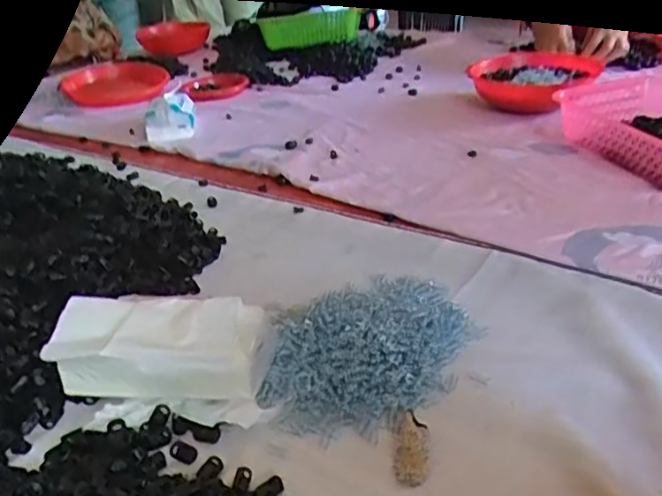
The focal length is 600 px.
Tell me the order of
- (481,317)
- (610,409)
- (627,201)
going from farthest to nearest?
1. (627,201)
2. (481,317)
3. (610,409)

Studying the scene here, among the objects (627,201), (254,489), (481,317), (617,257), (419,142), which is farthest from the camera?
(419,142)

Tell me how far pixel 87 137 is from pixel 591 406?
0.995 meters

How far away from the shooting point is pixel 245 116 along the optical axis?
1109 mm

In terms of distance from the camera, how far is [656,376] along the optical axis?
1.693 feet

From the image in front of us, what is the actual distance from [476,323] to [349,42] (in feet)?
2.944

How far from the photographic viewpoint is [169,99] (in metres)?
1.058

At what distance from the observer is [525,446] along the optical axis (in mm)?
454

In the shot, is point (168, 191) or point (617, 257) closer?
point (617, 257)

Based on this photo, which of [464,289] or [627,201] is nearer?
[464,289]

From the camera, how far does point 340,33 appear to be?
1.283m

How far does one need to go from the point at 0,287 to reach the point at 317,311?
29.2 cm

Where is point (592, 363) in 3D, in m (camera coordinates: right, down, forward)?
(0.232, 0.102, 0.534)

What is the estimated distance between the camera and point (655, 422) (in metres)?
0.461

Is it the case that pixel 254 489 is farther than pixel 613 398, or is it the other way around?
pixel 613 398

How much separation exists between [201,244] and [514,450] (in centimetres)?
41.7

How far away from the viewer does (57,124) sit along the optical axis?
1193mm

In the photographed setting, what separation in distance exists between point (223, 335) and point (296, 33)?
1011 mm

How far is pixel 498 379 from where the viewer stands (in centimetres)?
51.9

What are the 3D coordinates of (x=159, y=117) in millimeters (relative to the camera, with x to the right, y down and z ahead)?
(-297, -226, 1042)

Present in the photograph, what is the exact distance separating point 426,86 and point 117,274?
75.5cm

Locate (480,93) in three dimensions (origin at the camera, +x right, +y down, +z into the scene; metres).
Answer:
(0.250, -0.258, 1.010)

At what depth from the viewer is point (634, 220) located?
2.860ft
